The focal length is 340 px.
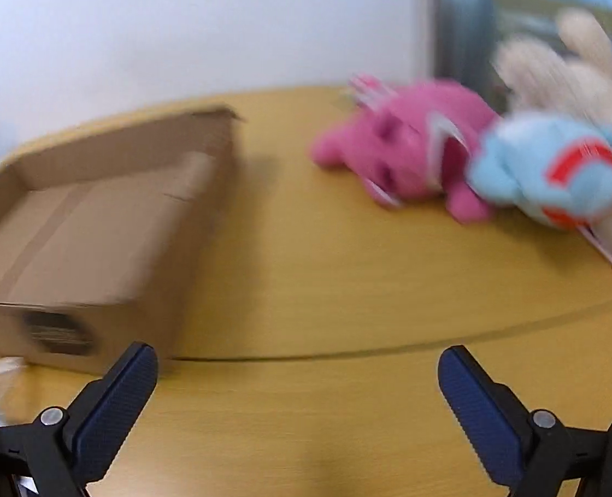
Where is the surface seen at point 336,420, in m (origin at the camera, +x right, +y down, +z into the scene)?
(0.019, 0.105, 0.185)

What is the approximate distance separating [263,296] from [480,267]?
0.195m

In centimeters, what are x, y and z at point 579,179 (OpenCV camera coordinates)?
(21.7, -5.4, 19.6)

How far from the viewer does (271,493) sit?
0.492ft

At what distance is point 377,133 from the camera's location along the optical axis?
0.312 meters

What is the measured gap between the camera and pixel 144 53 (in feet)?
2.507

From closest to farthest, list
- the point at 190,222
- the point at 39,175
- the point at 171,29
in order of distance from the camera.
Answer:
the point at 190,222 → the point at 39,175 → the point at 171,29

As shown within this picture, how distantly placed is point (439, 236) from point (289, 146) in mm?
281

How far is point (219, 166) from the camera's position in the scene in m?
0.341

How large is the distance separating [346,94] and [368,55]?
0.739 feet

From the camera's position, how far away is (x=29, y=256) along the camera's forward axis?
297 millimetres

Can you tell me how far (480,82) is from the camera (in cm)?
75.9

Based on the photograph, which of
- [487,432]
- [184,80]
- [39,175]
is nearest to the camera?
[487,432]

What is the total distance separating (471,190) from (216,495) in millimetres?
340

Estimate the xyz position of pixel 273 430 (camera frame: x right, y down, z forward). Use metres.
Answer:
(-0.019, 0.110, 0.181)

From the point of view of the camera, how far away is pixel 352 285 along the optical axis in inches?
10.72

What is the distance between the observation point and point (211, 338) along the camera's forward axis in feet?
0.773

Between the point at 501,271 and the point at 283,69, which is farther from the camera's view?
the point at 283,69

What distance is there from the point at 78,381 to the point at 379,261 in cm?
27.3

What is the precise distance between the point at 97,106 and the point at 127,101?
11.3 centimetres

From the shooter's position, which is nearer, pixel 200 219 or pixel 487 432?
pixel 487 432

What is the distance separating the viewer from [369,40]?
806 mm

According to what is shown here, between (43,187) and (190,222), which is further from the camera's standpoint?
(43,187)
